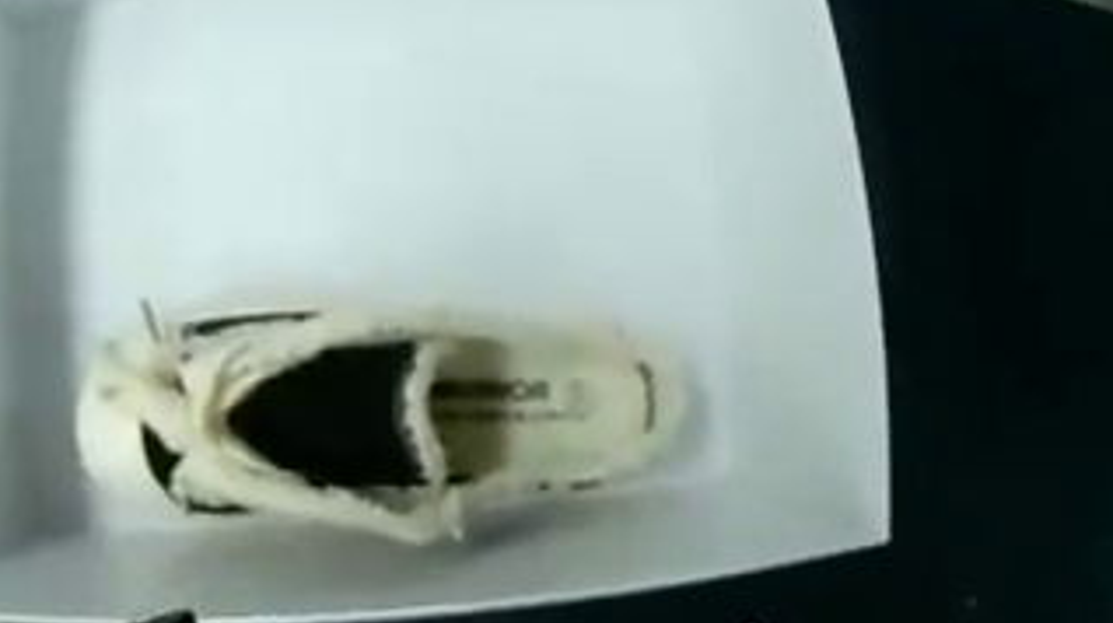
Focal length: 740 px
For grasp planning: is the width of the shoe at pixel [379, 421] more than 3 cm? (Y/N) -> Y
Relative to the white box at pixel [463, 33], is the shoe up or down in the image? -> Down
